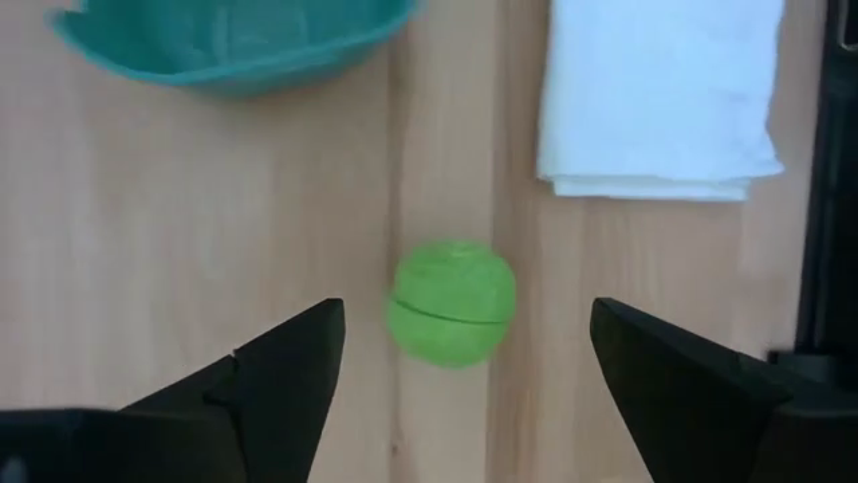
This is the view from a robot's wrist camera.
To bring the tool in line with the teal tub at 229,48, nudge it left.
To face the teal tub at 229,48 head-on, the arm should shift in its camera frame up.
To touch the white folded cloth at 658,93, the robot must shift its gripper 8.9 centimeters to the right, 5.4 centimeters up and 10.5 centimeters forward.
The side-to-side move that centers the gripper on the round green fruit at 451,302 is 0.4 centimeters to the left.
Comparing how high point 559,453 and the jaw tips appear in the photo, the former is lower.
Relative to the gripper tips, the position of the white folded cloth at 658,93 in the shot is higher.
